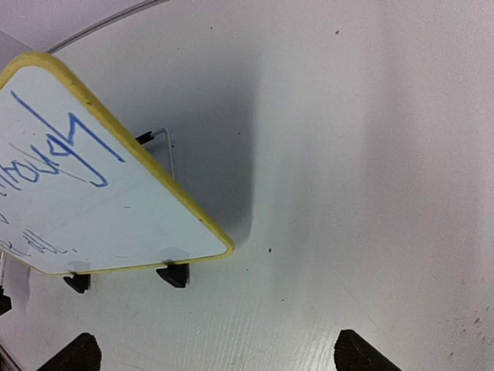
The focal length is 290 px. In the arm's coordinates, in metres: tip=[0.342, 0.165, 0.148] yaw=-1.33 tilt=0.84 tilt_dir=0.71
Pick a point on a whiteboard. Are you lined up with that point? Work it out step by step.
Whiteboard: at (56, 185)
Where the gripper would land if lowered straight down: (303, 307)
Offset right in the picture ≈ -0.125 m
Offset up in the picture ≈ 0.083 m
Picture right, in the arm's axes = (cos(yaw), sin(yaw)) = (cos(-1.33), sin(-1.33)) = (0.238, -0.971)
Picture up, in the arm's axes = (-sin(yaw), cos(yaw)) = (0.971, 0.238)
Move = offset right × picture right + offset up × picture up = -0.125 × (0.238, -0.971) + 0.083 × (0.971, 0.238) = (0.051, 0.141) m
Goal = tip + move = (0.342, 0.165) + (0.051, 0.141) = (0.393, 0.306) m
Distance to move = √(0.051² + 0.141²) = 0.150 m
Lined up (within 0.02 m)? 0.150 ≥ 0.02, so no
